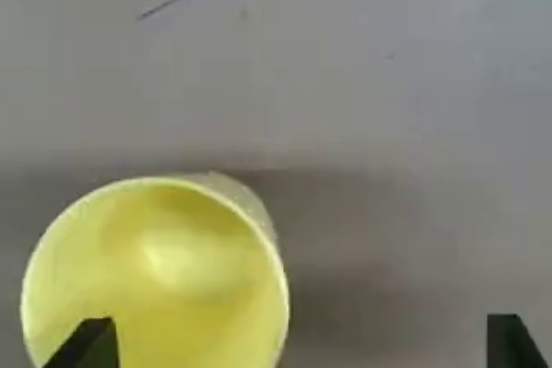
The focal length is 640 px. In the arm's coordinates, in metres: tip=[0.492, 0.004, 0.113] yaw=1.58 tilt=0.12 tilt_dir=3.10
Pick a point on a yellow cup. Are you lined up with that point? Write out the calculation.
Yellow cup: pixel (158, 299)
Where the gripper would land: (322, 230)
Error right in the picture ~ -0.063 m
Error up in the picture ~ -0.024 m
Picture right, in the arm's axes = (cos(yaw), sin(yaw)) = (cos(1.58), sin(1.58)) = (-0.009, 1.000)
Picture up, in the arm's axes = (-sin(yaw), cos(yaw)) = (-1.000, -0.009)
Move = error right * picture right + error up * picture up = -0.063 * (-0.009, 1.000) + (-0.024) * (-1.000, -0.009) = (0.025, -0.063) m
Goal = tip + move = (0.492, 0.004) + (0.025, -0.063) = (0.517, -0.059) m
Distance to move = sqrt(0.025**2 + (-0.063)**2) = 0.068 m
Lined up (within 0.02 m)? 0.068 >= 0.02, so no
